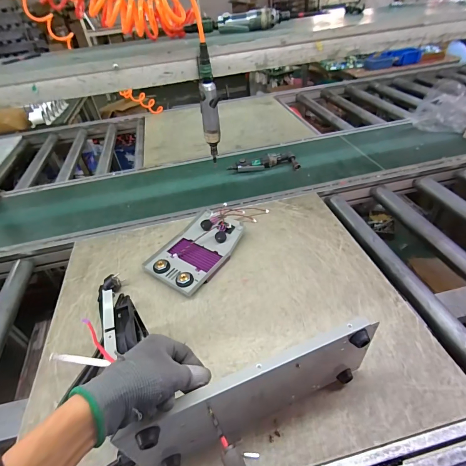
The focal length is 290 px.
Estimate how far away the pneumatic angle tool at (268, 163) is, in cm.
100.0
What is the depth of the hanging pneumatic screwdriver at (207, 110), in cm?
69.6
